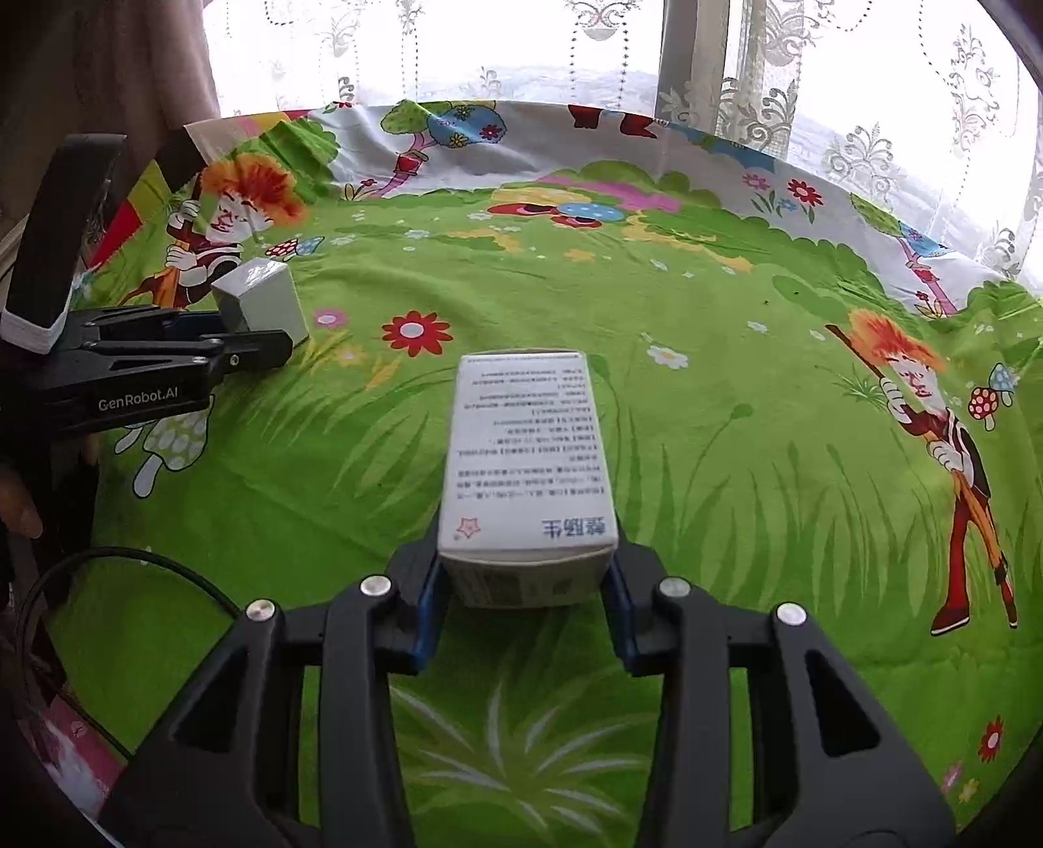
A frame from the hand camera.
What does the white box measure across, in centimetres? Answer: around 3.8 cm
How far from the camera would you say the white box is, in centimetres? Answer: around 9.3 cm
